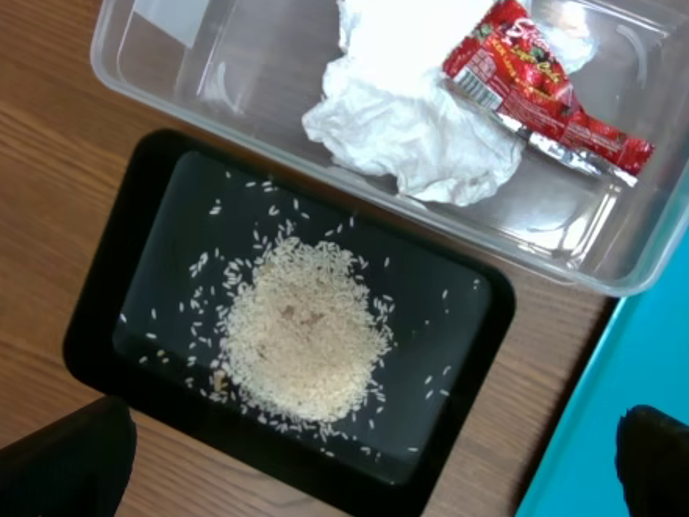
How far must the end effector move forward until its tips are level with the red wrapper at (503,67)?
Still 26.0 centimeters.

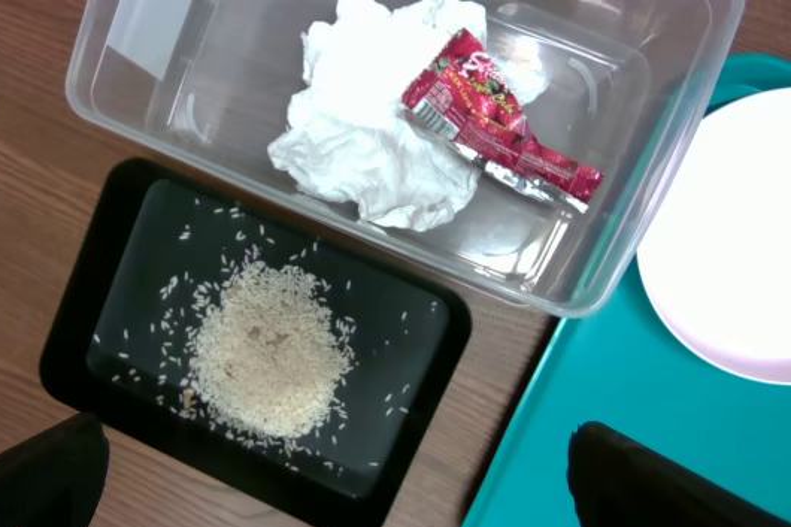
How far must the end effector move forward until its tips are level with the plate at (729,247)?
Still 22.8 centimeters.

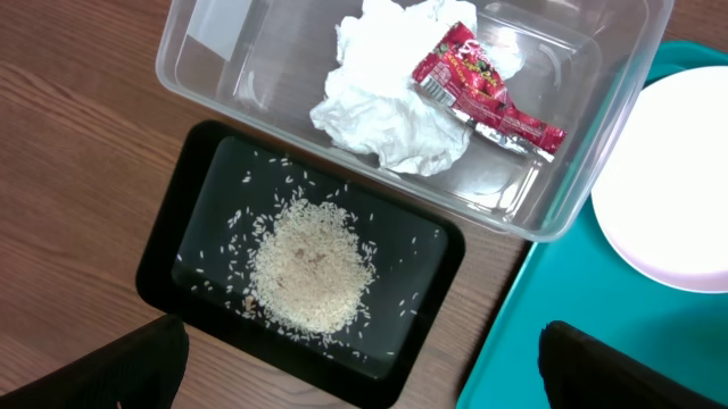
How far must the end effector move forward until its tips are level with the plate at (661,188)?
Still 22.8 centimeters.

